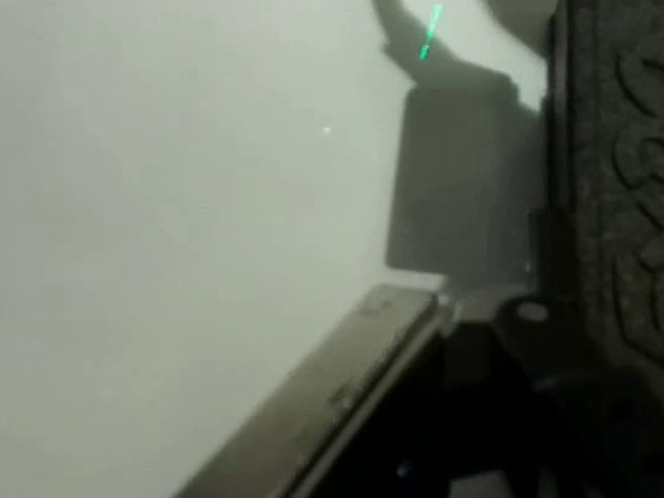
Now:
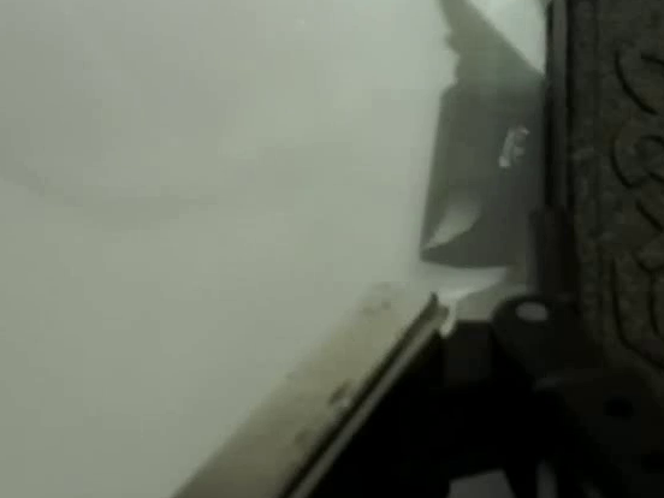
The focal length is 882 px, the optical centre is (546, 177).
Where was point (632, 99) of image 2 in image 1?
moved
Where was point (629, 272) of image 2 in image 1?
moved
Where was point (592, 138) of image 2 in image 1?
moved
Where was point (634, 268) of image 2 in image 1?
moved
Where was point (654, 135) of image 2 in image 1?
moved
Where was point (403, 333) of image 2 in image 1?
on the gripper
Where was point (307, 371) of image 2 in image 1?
on the gripper
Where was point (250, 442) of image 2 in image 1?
on the gripper
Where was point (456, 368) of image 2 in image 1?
on the gripper
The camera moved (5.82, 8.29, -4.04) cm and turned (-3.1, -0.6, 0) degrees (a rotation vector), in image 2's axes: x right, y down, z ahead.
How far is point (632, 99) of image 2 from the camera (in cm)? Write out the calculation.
In image 1: it moved, so can't triangulate
Depth by eye ~ 18.4 cm
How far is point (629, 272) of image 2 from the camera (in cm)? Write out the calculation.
In image 1: it moved, so can't triangulate
Depth by eye ~ 16.5 cm
